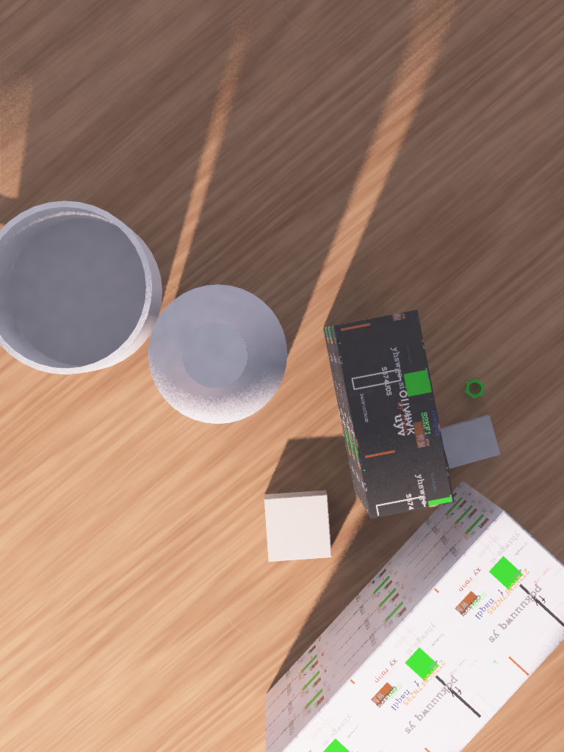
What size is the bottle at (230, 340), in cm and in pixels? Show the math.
Real size ≈ 6.7 cm
Edges: (168, 403), (266, 305)
Apparent size = √((266 - 168)² + (403 - 305)²) = 139 px
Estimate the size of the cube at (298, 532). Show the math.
Real size ≈ 3.6 cm
Edges: (295, 492), (300, 558)
Apparent size = √((300 - 295)² + (558 - 492)²) = 66 px
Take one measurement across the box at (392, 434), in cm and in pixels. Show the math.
Real size ≈ 9.0 cm
Edges: (370, 319), (407, 511)
Apparent size = √((407 - 370)² + (511 - 319)²) = 196 px
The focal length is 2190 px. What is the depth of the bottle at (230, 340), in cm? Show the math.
Distance from the camera = focal length · real size / apparent size = 2190 · 6.7 / 139 = 105.6 cm
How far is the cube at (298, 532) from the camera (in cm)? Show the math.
Distance from the camera = focal length · real size / apparent size = 2190 · 3.6 / 66 = 119.5 cm
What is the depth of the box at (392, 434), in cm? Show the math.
Distance from the camera = focal length · real size / apparent size = 2190 · 9.0 / 196 = 100.6 cm
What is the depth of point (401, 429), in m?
1.01
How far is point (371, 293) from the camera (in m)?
1.20
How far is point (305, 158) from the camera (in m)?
1.20
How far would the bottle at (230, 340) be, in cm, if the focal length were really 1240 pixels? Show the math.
Distance from the camera = focal length · real size / apparent size = 1240 · 6.7 / 139 = 59.8 cm
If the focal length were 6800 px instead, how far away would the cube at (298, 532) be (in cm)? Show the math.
Distance from the camera = focal length · real size / apparent size = 6800 · 3.6 / 66 = 370.9 cm
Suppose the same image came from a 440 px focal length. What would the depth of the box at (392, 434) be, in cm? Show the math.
Distance from the camera = focal length · real size / apparent size = 440 · 9.0 / 196 = 20.2 cm
